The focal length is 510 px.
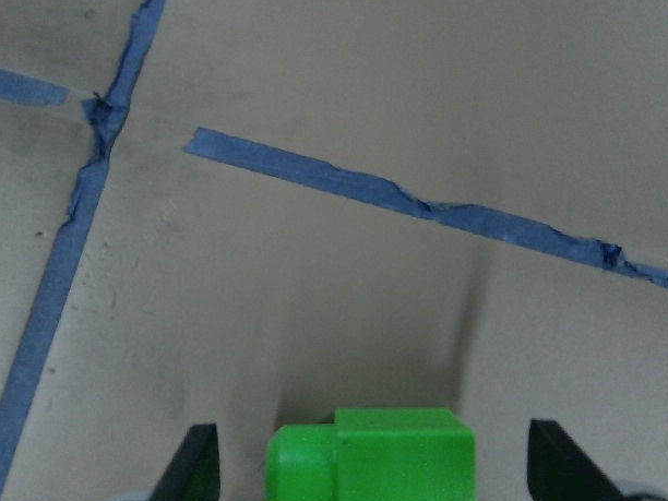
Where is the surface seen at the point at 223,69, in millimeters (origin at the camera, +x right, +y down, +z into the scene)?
(-39, -65, 181)

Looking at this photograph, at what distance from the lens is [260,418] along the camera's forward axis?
0.170m

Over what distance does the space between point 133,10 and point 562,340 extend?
191 millimetres

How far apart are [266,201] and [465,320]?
3.14 inches

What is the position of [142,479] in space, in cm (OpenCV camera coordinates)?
(-6.3, 7.6, 16.7)

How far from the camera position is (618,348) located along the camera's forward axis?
0.175m

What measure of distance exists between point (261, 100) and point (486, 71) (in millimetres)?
82

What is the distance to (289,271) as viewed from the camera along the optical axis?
0.174 metres

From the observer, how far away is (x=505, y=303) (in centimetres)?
17.5

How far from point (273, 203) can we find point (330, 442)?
80mm

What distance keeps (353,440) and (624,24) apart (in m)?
0.176

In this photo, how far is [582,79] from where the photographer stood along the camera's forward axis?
18.4 centimetres

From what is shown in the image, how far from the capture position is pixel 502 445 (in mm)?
171

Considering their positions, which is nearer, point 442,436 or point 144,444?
point 442,436

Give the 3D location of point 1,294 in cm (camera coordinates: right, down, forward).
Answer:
(-11.4, 1.5, 17.3)

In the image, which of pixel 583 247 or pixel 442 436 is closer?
pixel 442 436

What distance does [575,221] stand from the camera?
7.03 inches

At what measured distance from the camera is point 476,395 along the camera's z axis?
172mm

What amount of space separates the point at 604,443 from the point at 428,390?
0.062 m

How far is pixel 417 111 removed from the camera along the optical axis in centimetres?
18.1
